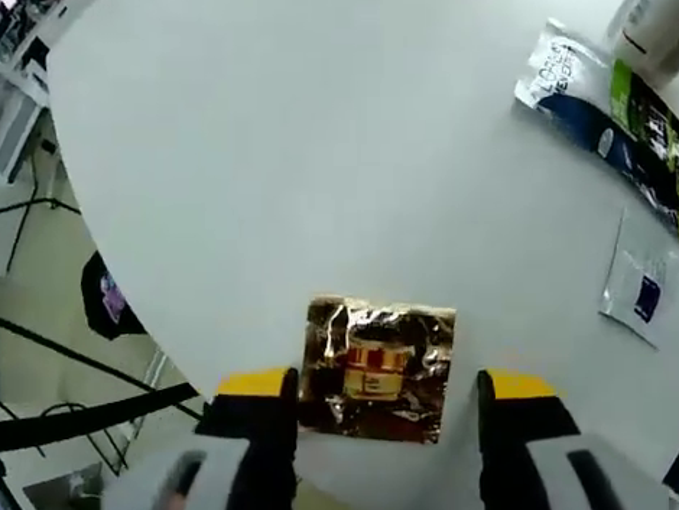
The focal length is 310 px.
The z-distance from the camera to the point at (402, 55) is 152 mm.
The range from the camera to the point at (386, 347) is 120 mm.
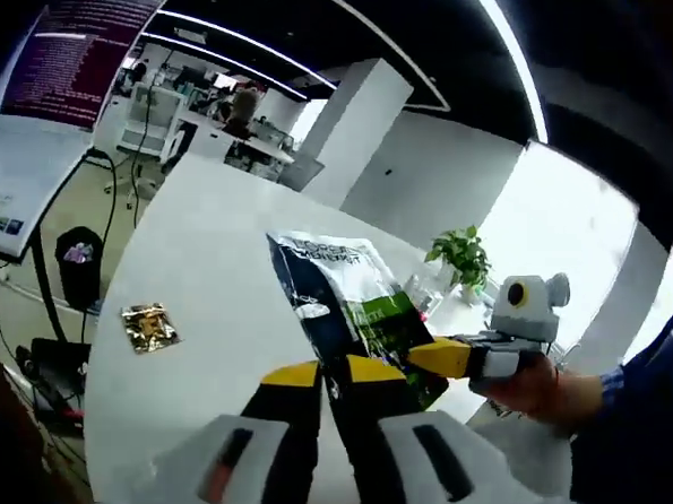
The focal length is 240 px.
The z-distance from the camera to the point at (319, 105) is 4588 mm.
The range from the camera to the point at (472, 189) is 2604 mm.
